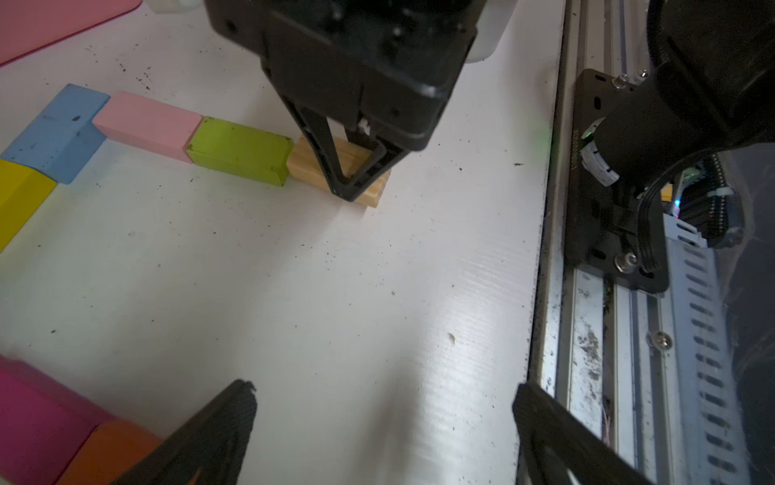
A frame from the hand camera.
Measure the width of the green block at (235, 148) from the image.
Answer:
3.2 cm
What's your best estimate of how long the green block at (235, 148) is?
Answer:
6.2 cm
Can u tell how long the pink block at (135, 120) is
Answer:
6.0 cm
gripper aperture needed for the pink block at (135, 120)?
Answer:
3.2 cm
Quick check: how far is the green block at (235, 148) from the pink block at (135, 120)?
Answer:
6.7 cm
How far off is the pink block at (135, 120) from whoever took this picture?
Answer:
17.6 cm
